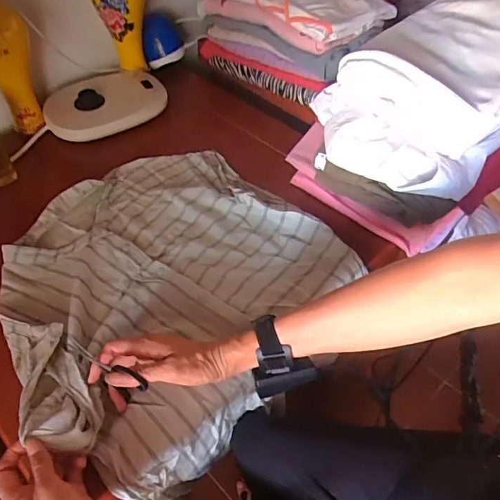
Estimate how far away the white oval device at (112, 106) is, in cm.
78.2
